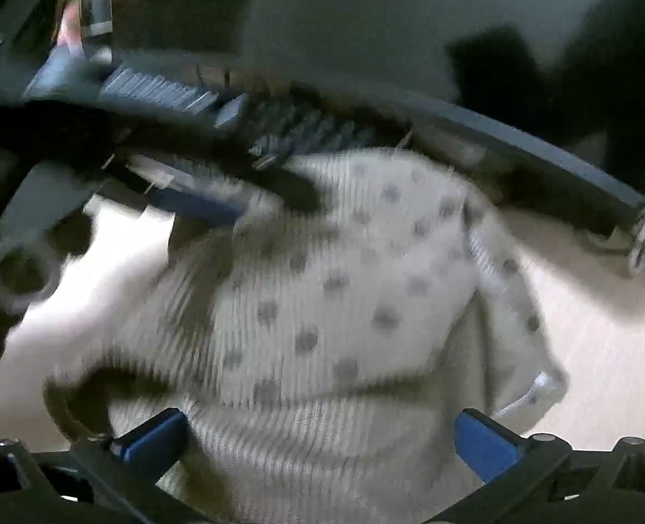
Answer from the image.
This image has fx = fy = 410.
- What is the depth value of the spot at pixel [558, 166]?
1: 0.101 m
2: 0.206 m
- 2
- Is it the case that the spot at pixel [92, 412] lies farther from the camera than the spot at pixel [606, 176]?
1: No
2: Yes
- 1
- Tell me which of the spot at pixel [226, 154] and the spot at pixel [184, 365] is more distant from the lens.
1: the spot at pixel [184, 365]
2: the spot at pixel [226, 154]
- 2
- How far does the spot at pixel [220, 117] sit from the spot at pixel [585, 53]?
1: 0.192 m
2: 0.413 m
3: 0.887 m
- 1
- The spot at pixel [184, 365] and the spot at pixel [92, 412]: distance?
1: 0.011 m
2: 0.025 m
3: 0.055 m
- 3
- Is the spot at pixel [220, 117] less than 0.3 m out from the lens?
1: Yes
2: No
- 1
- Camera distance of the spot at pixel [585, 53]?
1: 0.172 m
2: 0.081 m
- 1
